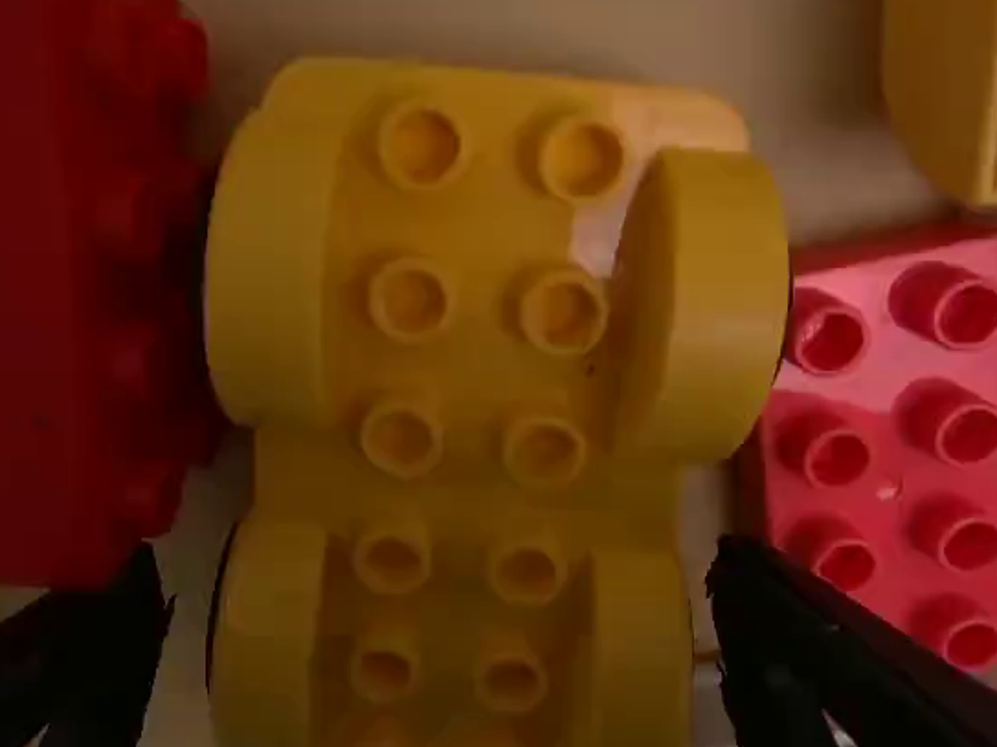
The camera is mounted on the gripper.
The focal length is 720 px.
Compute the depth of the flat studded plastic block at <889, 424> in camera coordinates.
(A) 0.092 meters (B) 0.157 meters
(A)
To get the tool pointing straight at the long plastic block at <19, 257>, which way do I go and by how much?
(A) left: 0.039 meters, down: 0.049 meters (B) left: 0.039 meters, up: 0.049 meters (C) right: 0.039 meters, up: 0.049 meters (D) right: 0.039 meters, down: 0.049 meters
(B)
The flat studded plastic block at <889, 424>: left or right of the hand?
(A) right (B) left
(A)
